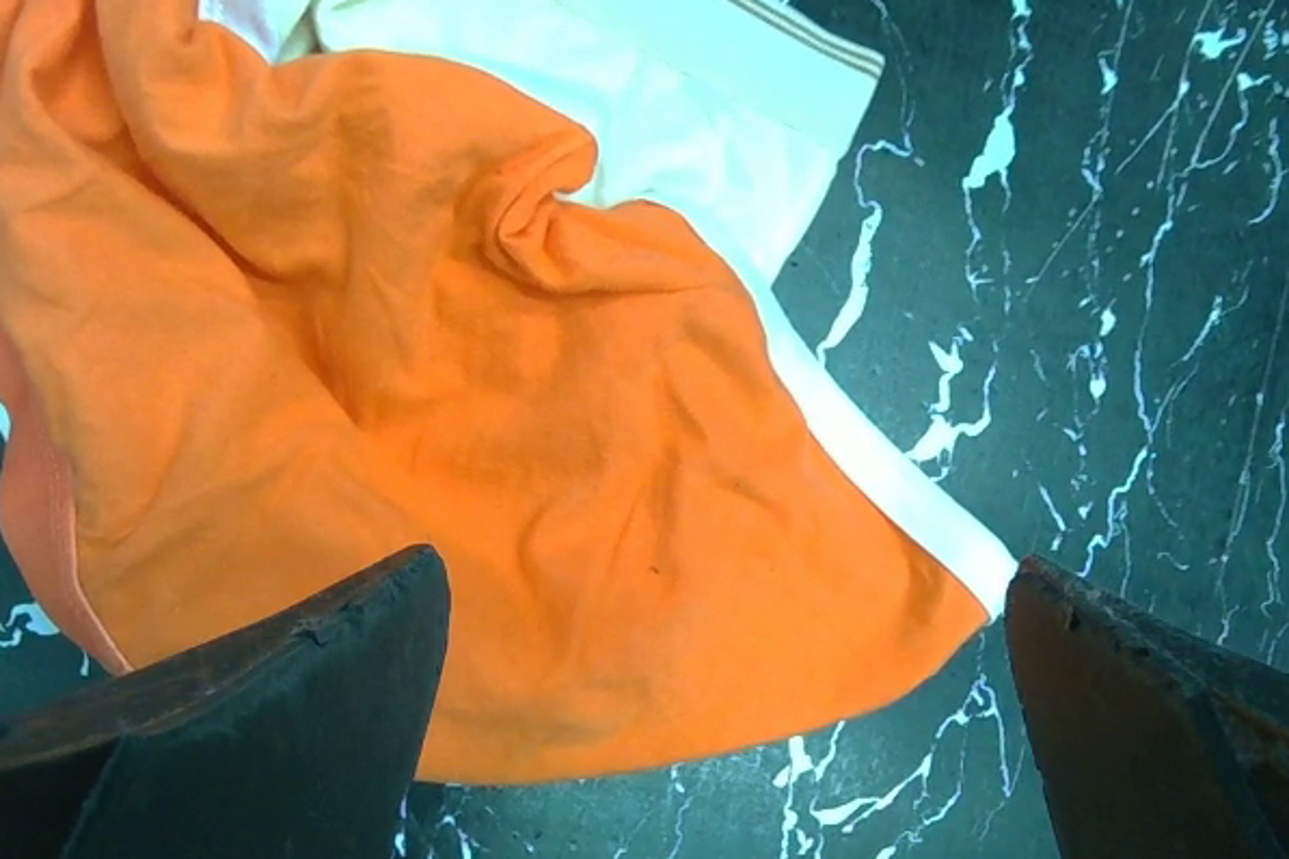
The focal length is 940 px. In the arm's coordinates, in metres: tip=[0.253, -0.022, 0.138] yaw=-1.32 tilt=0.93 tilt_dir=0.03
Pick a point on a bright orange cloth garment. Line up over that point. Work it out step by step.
Bright orange cloth garment: pixel (333, 352)
Where the gripper would land: (621, 536)
Offset right in the image: about -0.070 m
Offset up in the image: about 0.045 m
Image right, in the arm's axes = (cos(yaw), sin(yaw)) = (cos(-1.32), sin(-1.32)) = (0.248, -0.969)
Image up, in the arm's axes = (-sin(yaw), cos(yaw)) = (0.969, 0.248)
Move = offset right * image right + offset up * image up = -0.070 * (0.248, -0.969) + 0.045 * (0.969, 0.248) = (0.026, 0.079) m
New position = tip + move = (0.253, -0.022) + (0.026, 0.079) = (0.279, 0.057) m
Distance to move = sqrt(0.026^2 + 0.079^2) = 0.083 m
Lined up before the move (within 0.02 m)? 0.083 >= 0.02, so no
